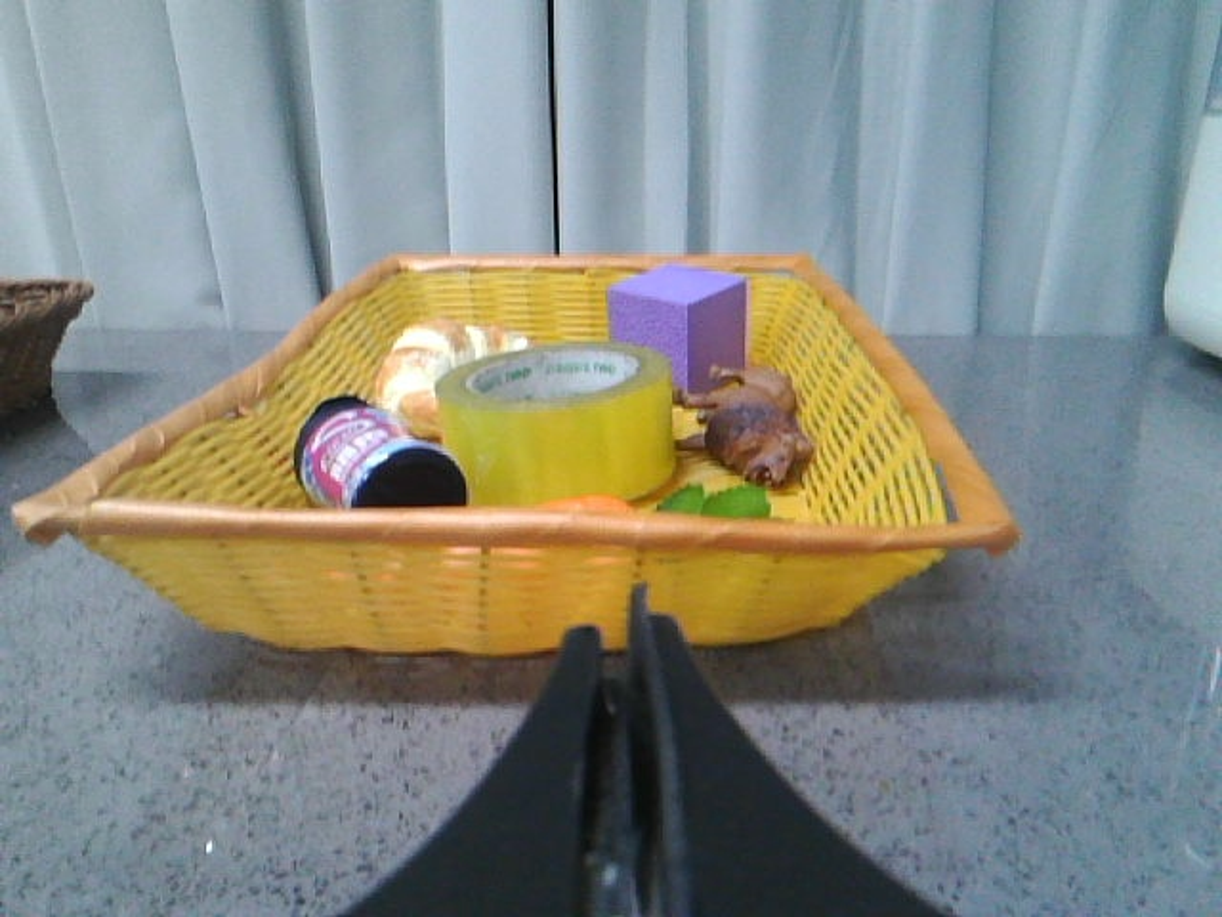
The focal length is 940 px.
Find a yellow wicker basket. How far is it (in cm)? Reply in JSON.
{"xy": [426, 591], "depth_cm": 28.3}
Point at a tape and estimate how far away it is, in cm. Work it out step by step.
Location: (548, 421)
Edge pixels: (443, 429), (670, 416)
Span in pixels = √((670 − 443)² + (429 − 416)²) = 227 px
Physical span ≈ 10.1 cm
Distance from the camera = focal length × physical span ÷ span in pixels = 940 × 10.1 ÷ 227 = 41.8 cm
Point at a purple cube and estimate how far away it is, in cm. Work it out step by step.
Location: (680, 310)
Edge pixels: (610, 327), (745, 327)
Span in pixels = 745 − 610 = 135 px
Physical span ≈ 8.0 cm
Distance from the camera = focal length × physical span ÷ span in pixels = 940 × 8.0 ÷ 135 = 55.7 cm
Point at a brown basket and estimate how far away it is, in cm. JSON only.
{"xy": [35, 306], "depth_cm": 55.0}
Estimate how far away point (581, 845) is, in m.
0.069
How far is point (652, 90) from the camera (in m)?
0.713
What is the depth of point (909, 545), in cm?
26.4
